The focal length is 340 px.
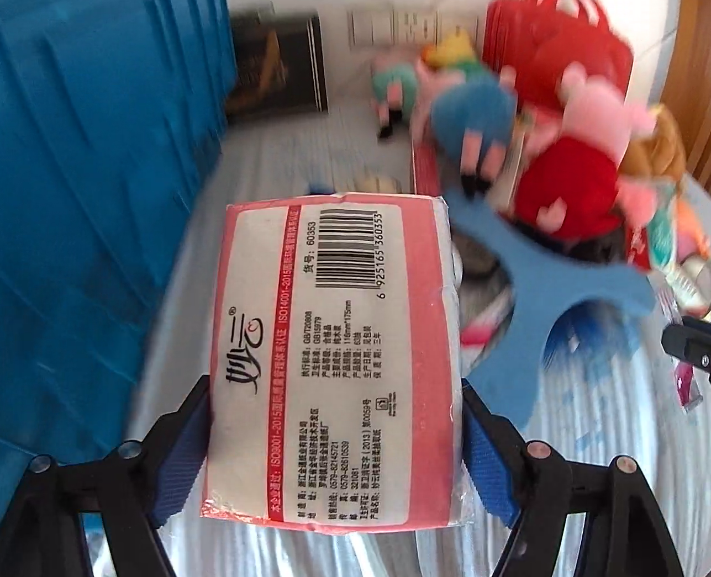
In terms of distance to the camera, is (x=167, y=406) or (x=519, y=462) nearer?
(x=519, y=462)

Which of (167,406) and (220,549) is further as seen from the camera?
(167,406)

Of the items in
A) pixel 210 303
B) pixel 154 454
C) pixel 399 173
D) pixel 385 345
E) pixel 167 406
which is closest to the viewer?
pixel 154 454

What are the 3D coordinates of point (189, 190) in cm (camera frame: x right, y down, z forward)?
(-16.0, -9.6, 29.3)

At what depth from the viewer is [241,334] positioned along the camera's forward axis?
0.098 m

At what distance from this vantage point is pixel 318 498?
0.082 meters

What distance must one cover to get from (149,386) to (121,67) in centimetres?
24.3

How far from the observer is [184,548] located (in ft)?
0.515

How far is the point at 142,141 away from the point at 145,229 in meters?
0.068

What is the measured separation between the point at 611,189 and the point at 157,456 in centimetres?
34.4

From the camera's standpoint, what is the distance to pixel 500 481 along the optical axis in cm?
6.7

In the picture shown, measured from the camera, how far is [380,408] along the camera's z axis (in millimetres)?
91

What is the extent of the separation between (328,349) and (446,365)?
3.5 cm

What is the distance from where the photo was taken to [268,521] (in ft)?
0.261

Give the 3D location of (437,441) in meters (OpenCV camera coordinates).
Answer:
(0.024, 0.044, 0.089)

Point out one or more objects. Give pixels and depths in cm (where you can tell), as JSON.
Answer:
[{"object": "dark box", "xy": [277, 66], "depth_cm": 44.4}, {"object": "red bag", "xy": [564, 33]}, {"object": "blue foam cut-out", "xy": [553, 292]}, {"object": "blue crate", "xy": [29, 221]}]

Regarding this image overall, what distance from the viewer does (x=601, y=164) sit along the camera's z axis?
8.92 inches

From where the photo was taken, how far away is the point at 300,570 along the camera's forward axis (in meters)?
0.156
